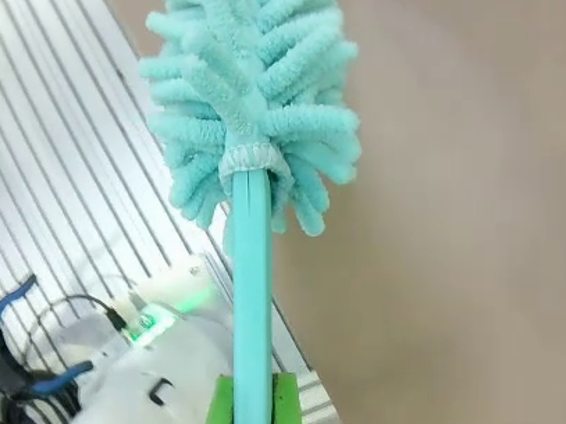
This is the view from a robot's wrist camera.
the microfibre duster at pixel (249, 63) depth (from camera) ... 0.132m
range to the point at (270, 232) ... 0.125m
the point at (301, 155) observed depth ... 0.137m
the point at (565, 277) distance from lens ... 0.363m
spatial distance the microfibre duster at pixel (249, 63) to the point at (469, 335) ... 0.326m
